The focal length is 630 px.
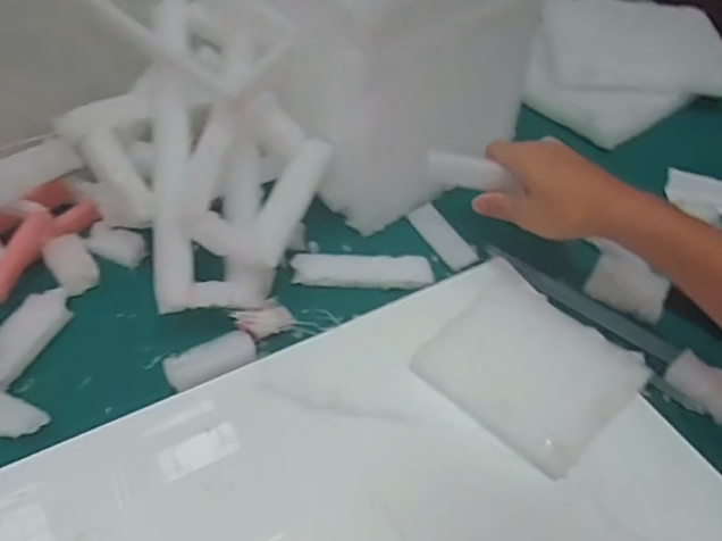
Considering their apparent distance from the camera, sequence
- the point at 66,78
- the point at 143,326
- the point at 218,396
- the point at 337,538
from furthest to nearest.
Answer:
the point at 66,78 > the point at 143,326 > the point at 218,396 > the point at 337,538

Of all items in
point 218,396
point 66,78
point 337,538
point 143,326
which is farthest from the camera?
point 66,78

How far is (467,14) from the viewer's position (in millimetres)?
514

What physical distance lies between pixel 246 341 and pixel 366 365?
0.094m

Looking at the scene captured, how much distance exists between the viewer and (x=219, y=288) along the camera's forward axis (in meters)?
0.474

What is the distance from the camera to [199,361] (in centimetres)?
47.6

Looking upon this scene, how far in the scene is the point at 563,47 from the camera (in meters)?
0.761

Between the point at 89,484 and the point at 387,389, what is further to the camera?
the point at 387,389

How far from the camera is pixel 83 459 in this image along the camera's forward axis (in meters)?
0.419

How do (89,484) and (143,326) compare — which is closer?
(89,484)

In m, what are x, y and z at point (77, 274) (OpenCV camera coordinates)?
(-0.238, 0.003, 0.532)

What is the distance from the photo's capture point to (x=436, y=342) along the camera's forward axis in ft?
1.562

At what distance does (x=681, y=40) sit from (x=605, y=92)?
146 millimetres

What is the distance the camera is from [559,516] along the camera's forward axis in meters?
0.403

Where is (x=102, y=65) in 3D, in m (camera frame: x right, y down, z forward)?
(-0.239, -0.189, 0.586)

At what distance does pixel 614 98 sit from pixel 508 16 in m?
0.237

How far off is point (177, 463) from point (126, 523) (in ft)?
0.150

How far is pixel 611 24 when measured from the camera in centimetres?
78.3

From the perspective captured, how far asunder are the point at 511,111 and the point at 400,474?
14.49 inches

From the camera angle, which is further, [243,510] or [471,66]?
[471,66]

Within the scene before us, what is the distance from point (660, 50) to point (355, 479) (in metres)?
0.636

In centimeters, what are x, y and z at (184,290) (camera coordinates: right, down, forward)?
(-12.9, 1.4, 46.2)

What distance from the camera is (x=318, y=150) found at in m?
0.511
